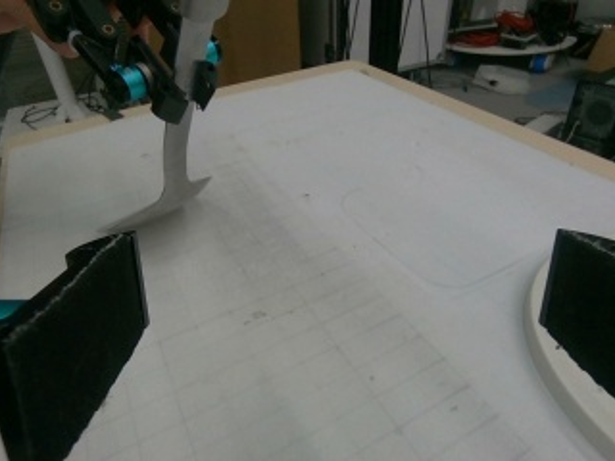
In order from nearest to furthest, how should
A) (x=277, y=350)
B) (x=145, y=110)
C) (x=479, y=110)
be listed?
1. (x=277, y=350)
2. (x=479, y=110)
3. (x=145, y=110)

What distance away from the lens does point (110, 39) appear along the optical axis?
0.190m

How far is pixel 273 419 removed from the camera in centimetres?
21.7

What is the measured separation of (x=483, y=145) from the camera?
0.451m

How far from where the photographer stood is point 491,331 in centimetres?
25.6

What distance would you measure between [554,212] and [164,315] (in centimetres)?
31.6

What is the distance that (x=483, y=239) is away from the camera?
0.325 meters

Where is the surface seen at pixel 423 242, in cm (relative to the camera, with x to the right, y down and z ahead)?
(8.9, 1.0, 32.5)

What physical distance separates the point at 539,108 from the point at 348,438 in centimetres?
236.0

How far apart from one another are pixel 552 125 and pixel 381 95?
4.329 ft

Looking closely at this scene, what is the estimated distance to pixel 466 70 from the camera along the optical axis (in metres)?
2.659

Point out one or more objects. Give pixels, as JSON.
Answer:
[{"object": "spatula blade", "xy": [172, 183]}]

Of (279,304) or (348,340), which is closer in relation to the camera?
(348,340)

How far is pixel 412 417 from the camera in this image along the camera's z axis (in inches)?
8.46

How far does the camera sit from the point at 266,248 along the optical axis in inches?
12.97

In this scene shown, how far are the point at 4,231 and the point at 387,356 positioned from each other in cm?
34.8

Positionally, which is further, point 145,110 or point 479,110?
point 145,110

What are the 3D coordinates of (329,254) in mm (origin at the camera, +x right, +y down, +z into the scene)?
(17, 18, 320)
